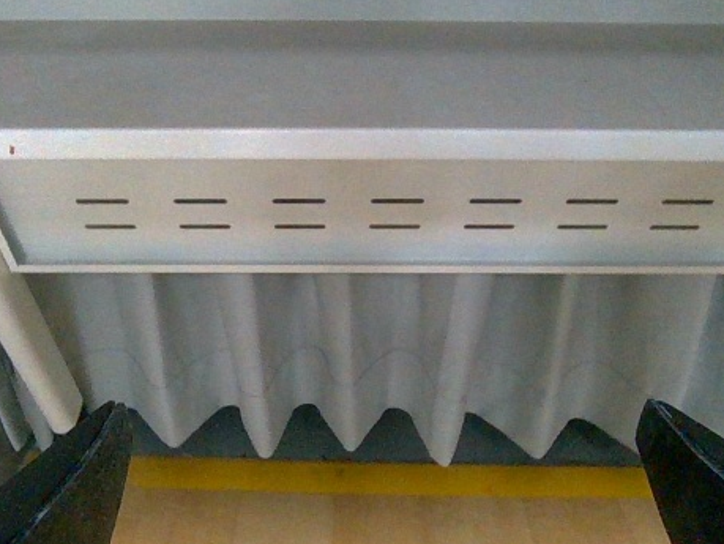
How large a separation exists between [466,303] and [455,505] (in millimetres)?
262

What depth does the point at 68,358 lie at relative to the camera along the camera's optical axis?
0.741 meters

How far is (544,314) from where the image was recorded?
713mm

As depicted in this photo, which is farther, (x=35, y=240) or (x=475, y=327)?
(x=475, y=327)

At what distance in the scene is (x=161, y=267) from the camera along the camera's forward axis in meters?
0.583

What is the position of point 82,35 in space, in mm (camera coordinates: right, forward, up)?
(-217, 473, 184)

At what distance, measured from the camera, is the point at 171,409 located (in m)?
0.743

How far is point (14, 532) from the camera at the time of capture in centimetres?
6.7

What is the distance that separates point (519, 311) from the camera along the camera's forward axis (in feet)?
2.334

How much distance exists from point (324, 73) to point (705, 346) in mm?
561

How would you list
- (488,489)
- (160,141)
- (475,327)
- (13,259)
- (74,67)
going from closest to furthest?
1. (160,141)
2. (74,67)
3. (13,259)
4. (475,327)
5. (488,489)

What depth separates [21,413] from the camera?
740mm

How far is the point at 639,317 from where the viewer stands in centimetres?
71.6

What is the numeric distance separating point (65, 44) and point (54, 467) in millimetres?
469

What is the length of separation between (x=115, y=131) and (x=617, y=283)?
0.540m

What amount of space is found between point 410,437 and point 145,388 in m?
0.340

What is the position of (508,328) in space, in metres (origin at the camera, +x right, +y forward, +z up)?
(0.166, 0.731, -0.065)

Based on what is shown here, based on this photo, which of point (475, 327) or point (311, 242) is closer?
point (311, 242)

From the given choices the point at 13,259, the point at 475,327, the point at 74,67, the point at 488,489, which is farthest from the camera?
the point at 488,489

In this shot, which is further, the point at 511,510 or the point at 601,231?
the point at 511,510

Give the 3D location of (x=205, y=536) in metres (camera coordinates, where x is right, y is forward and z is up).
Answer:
(-0.180, 0.712, -0.306)

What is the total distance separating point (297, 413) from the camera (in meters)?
0.798

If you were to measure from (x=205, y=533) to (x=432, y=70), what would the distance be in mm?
568
